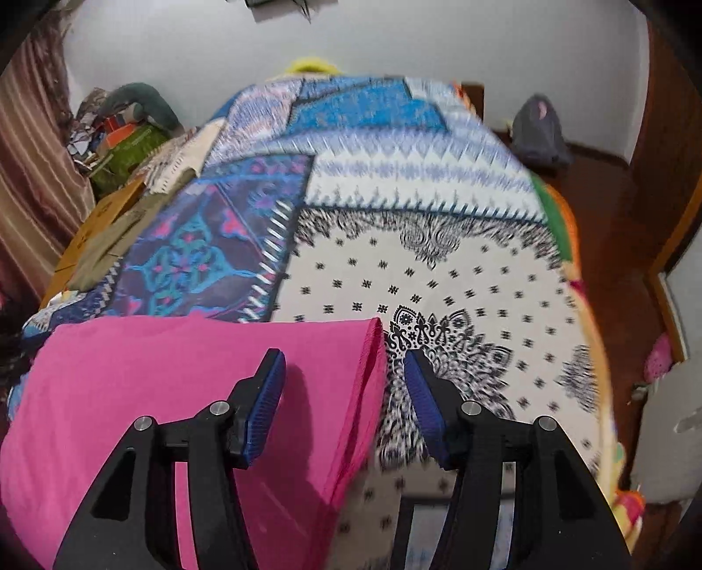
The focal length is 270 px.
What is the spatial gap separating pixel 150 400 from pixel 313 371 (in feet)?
0.352

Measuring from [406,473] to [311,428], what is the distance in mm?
56

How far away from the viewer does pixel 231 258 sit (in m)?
0.211

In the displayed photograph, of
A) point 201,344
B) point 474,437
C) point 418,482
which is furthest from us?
point 201,344

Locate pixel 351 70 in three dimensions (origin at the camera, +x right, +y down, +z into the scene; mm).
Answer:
(45, -1106, 1026)

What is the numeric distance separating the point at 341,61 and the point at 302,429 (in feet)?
4.877

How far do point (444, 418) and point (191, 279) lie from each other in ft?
0.701

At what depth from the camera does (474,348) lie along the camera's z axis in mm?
151

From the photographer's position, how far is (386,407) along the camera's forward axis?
0.138m

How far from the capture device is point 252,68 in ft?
3.313

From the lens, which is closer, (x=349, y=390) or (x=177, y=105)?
(x=349, y=390)

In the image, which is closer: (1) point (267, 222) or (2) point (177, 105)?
(1) point (267, 222)

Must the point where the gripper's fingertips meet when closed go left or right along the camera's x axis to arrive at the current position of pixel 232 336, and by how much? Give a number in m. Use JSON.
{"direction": "left", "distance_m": 0.067}

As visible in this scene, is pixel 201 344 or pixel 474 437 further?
pixel 201 344

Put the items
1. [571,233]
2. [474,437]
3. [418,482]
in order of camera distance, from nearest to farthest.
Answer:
[474,437] → [418,482] → [571,233]

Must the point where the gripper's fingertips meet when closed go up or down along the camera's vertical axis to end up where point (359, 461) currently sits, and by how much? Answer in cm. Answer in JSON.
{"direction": "down", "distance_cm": 4.4}

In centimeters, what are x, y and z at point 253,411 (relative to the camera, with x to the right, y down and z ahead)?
(-2.8, 3.8, 7.8)

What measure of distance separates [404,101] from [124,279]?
0.419 meters

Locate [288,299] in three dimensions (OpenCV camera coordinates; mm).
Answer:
(-38, 6, 189)

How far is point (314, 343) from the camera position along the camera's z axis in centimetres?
14.2

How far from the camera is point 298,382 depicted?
0.427ft

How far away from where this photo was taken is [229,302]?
0.634 ft

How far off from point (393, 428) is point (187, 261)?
0.700ft

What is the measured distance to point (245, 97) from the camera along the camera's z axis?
19.78 inches

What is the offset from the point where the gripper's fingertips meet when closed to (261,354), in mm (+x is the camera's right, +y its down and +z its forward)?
(-46, -2, 12)

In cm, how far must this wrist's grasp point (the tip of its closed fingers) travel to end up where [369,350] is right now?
1.5

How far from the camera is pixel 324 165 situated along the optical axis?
0.798 ft
